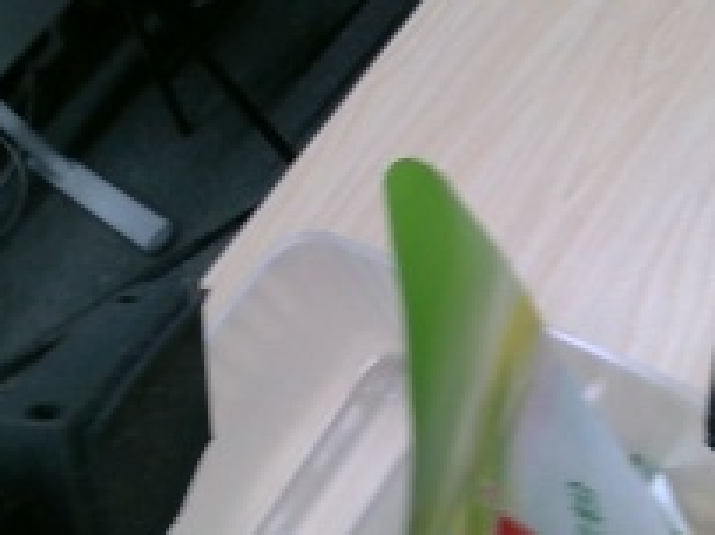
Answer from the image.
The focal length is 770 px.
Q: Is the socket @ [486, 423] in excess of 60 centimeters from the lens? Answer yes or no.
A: Not found
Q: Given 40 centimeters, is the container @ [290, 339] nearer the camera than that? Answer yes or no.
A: Yes
